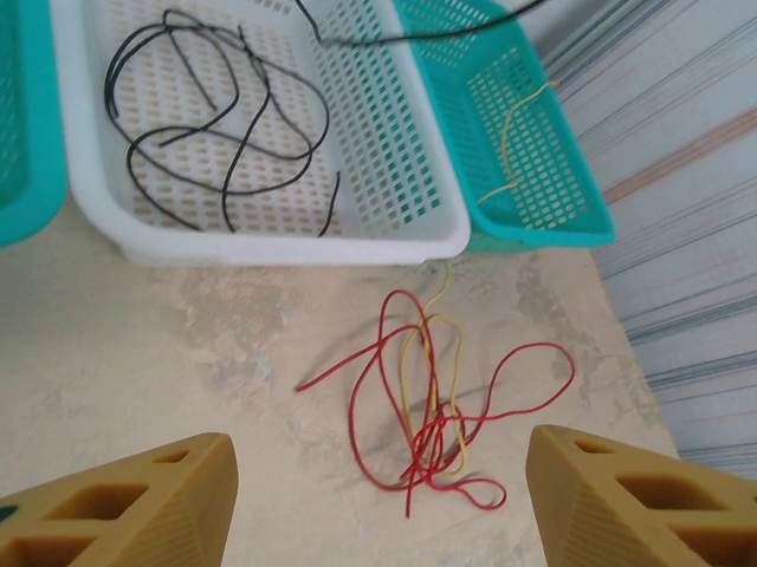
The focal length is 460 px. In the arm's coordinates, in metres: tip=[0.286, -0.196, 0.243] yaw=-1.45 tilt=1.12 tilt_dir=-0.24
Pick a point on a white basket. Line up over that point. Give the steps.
White basket: at (400, 207)
Going straight down, the gripper lands at: (135, 513)
Gap right in the image ≈ 0.137 m
Gap up in the image ≈ 0.238 m
Image right, in the arm's axes = (cos(yaw), sin(yaw)) = (cos(-1.45), sin(-1.45)) = (0.121, -0.993)
Image up, in the arm's axes = (-sin(yaw), cos(yaw)) = (0.993, 0.121)
Move = gap right × image right + gap up × image up = 0.137 × (0.121, -0.993) + 0.238 × (0.993, 0.121) = (0.253, -0.107) m
Goal = tip + move = (0.286, -0.196) + (0.253, -0.107) = (0.539, -0.303) m
Distance to move = √(0.253² + (-0.107)²) = 0.275 m
Already lined up (within 0.02 m)? 0.275 ≥ 0.02, so no
